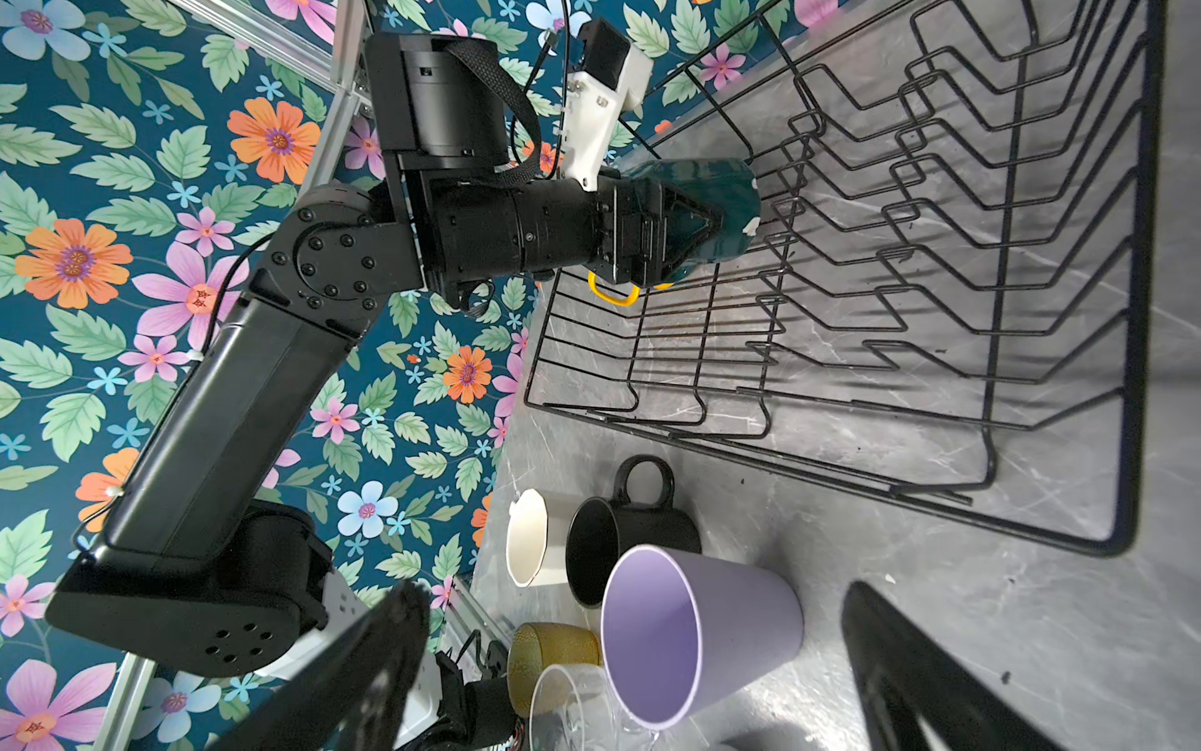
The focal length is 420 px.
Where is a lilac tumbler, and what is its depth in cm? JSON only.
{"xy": [702, 624], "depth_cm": 22.2}
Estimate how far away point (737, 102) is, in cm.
50.9
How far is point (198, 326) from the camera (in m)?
0.600
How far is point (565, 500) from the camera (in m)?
0.423
